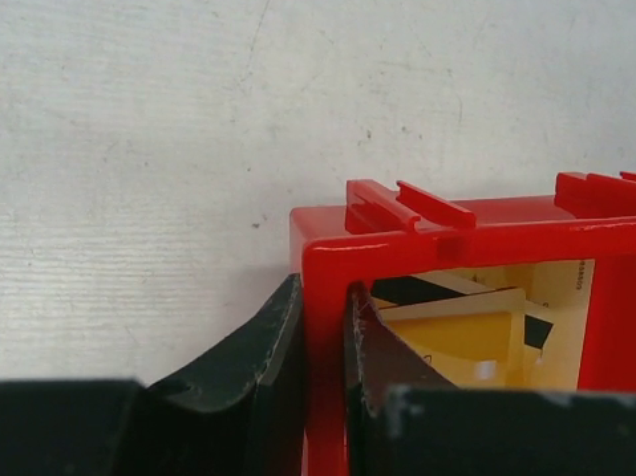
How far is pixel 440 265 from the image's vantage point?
0.12 metres

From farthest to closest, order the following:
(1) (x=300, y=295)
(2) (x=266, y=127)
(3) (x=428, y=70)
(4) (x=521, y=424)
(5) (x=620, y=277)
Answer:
(3) (x=428, y=70) → (2) (x=266, y=127) → (5) (x=620, y=277) → (1) (x=300, y=295) → (4) (x=521, y=424)

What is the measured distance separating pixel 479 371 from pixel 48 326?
6.97 inches

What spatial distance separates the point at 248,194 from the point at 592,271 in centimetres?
16.3

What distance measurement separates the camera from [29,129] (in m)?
0.23

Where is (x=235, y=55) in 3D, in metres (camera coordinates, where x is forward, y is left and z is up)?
(0.273, 0.043, 0.096)

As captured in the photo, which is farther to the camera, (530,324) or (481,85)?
(481,85)

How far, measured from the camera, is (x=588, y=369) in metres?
0.23

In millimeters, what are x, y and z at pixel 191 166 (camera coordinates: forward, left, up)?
(252, 60, 34)

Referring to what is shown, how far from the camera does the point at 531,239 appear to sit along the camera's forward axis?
13.1 cm

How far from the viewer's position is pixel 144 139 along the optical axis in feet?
0.81

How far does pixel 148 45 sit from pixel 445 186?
176 millimetres

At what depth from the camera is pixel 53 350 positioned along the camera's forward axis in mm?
215

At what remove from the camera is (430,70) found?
317 millimetres

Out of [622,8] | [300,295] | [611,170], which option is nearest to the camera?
[300,295]

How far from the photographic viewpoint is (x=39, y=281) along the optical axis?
0.22 meters

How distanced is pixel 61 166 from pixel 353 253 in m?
0.17

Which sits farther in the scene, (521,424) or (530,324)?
(530,324)

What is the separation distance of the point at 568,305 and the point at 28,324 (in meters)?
0.23

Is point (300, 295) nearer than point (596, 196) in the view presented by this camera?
Yes

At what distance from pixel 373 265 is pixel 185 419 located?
0.08m

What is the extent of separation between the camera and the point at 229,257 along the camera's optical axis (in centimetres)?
24.8

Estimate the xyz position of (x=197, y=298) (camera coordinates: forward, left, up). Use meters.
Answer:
(0.239, 0.054, -0.027)
